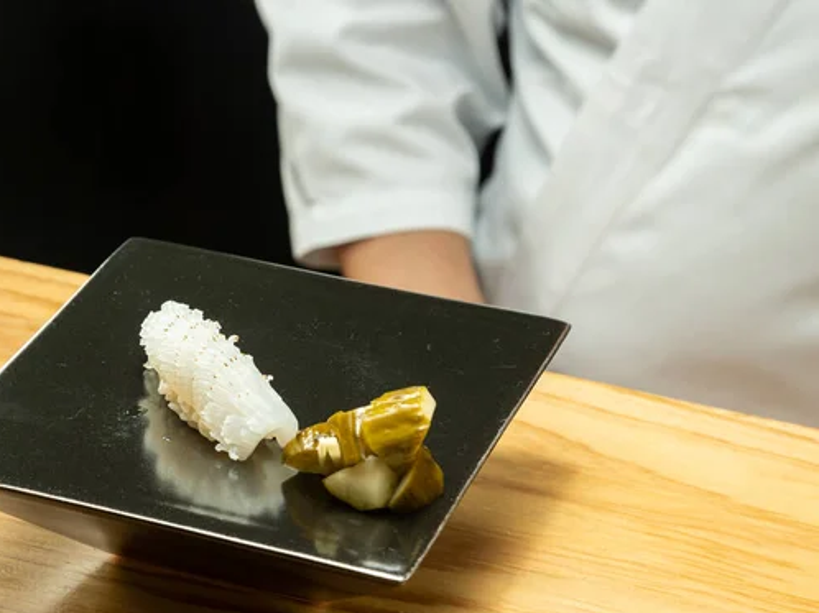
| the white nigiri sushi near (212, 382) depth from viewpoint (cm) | 60.8 |
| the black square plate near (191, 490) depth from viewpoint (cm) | 58.6 |
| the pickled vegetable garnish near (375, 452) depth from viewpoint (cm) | 57.9 |
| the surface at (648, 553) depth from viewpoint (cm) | 63.4 |
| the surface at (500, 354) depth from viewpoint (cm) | 65.8 |
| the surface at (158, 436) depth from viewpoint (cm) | 62.0 |
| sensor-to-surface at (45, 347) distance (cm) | 65.8 |
